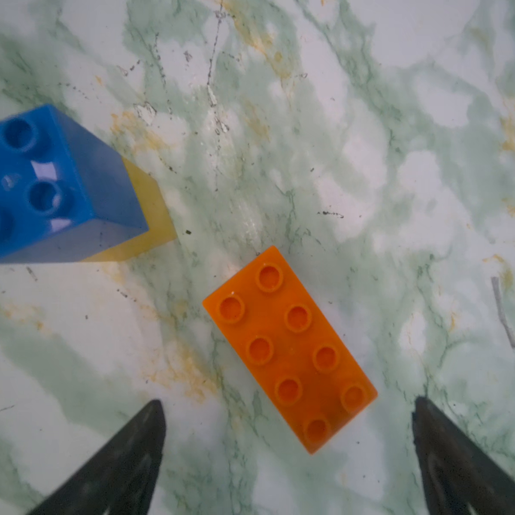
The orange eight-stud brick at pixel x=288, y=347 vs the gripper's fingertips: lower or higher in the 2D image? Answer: Higher.
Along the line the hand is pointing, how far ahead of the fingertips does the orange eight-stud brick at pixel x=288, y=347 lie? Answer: 0.6 inches.
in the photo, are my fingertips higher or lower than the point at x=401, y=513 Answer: Higher.
